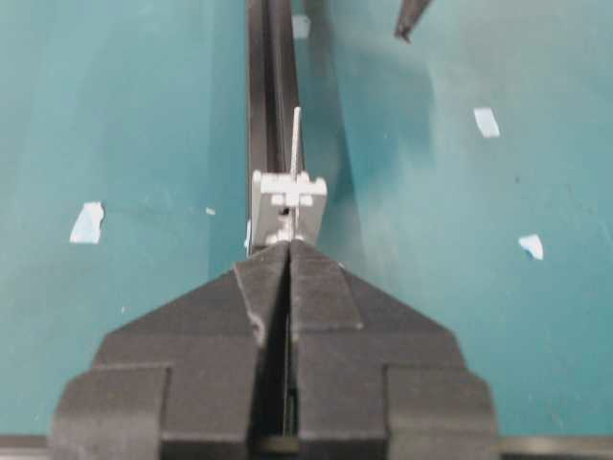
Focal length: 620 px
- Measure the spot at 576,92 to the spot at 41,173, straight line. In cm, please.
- Approximately 26.2 cm.
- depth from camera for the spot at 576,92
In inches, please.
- Roughly 12.7 in from the viewpoint.
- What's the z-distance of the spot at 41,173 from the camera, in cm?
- Looks like 24.8 cm.
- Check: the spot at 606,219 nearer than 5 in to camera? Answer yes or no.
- no
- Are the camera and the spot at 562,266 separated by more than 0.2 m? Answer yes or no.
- yes
